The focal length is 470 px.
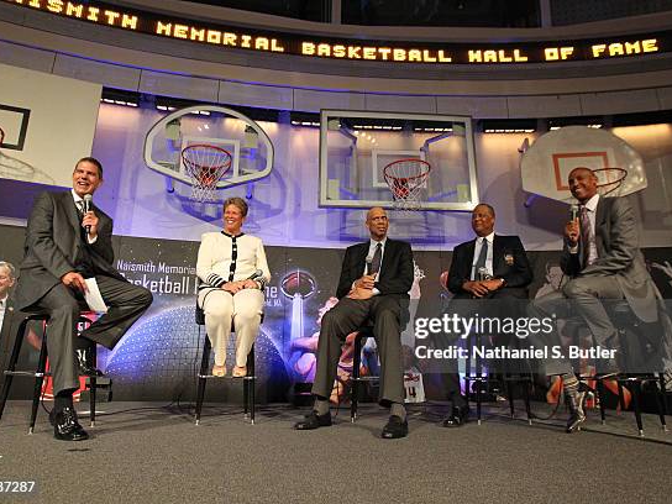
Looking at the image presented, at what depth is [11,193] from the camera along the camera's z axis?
4.64m

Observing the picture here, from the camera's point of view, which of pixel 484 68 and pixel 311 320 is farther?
pixel 484 68

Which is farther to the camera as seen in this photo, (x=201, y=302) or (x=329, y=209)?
(x=329, y=209)

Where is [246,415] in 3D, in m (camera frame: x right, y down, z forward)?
(-0.58, 1.06, 3.06)

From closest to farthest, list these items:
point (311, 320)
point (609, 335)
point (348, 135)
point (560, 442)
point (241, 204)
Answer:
point (560, 442)
point (609, 335)
point (241, 204)
point (311, 320)
point (348, 135)

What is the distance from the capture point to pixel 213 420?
282 centimetres

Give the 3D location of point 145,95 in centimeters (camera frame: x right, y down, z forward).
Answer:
(-219, -179, 538)

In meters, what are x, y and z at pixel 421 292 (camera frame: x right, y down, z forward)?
(0.87, 0.41, 4.78)

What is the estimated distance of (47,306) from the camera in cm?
229

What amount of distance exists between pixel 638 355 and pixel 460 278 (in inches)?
57.3

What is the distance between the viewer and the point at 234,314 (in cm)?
286

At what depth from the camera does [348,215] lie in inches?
216

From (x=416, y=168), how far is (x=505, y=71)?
71.5 inches

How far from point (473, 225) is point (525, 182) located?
6.85 ft

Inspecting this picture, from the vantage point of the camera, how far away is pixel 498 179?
18.9ft

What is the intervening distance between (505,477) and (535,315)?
5.59 feet

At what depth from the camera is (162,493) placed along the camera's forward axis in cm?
124

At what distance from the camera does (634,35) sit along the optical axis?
227 inches

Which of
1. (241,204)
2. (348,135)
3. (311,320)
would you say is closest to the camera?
(241,204)

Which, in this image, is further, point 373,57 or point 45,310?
point 373,57

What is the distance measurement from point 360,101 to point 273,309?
2.89 m

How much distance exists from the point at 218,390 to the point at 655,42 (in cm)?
632

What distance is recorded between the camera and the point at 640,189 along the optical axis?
506 centimetres
